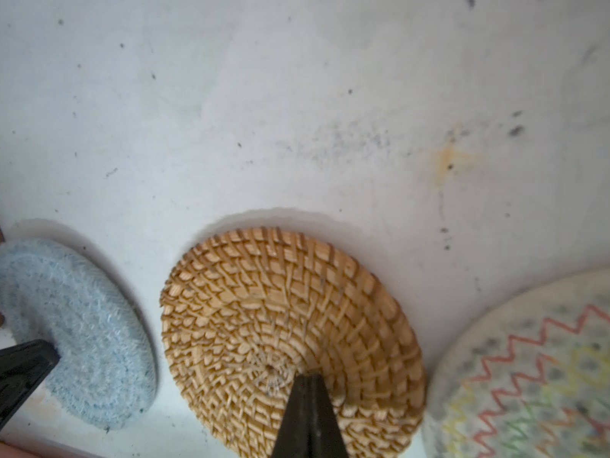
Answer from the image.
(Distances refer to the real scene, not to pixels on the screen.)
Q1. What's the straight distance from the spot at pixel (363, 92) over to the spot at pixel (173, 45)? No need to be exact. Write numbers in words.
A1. six centimetres

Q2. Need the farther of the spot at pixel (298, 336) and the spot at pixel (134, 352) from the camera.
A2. the spot at pixel (134, 352)

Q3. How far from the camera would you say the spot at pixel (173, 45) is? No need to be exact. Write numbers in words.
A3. nine centimetres

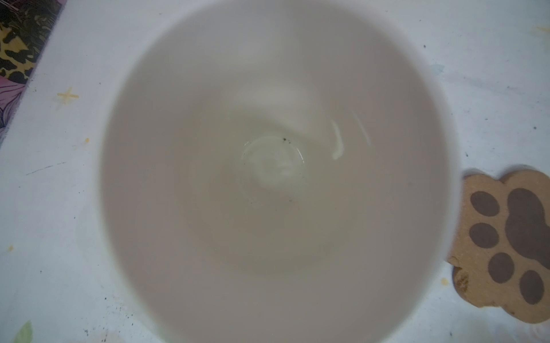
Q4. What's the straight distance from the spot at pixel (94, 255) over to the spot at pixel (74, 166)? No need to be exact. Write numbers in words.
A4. nine centimetres

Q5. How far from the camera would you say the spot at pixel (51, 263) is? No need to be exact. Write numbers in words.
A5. eighteen centimetres

